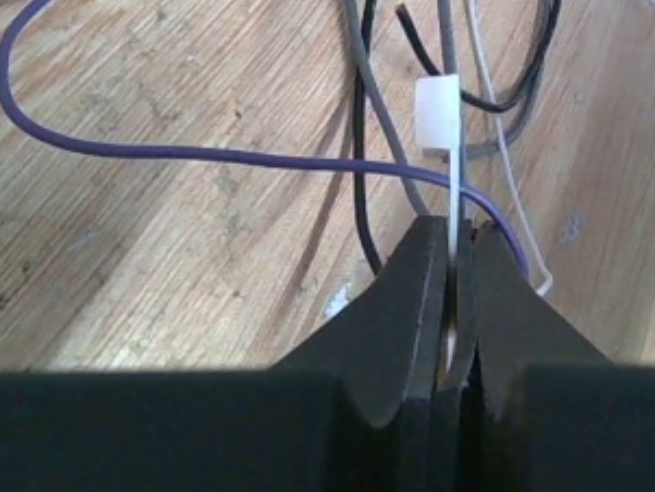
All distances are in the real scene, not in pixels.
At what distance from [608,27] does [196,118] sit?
201 millimetres

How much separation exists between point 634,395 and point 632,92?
1.041 ft

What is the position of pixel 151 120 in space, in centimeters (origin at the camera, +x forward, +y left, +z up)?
(16.5, 3.3, 2.4)

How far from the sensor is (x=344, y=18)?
0.204 meters

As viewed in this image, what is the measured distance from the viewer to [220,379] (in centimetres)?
3.6

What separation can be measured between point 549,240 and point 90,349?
161 millimetres

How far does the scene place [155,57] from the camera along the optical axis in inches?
6.52

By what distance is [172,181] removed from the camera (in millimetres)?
168

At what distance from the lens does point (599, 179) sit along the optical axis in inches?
11.76

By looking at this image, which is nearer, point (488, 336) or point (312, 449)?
point (312, 449)

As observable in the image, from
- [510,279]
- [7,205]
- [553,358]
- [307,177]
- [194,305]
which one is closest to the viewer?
[553,358]

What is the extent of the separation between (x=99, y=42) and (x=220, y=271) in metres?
0.050

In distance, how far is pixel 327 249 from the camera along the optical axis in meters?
0.198

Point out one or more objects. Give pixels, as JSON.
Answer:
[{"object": "zip tie", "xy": [436, 116]}]

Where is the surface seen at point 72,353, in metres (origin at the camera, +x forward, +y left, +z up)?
(0.154, 0.042, -0.018)

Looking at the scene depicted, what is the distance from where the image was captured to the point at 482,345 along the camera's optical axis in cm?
8.8

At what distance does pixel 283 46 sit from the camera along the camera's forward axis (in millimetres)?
190

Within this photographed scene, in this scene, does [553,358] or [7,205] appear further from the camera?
[7,205]
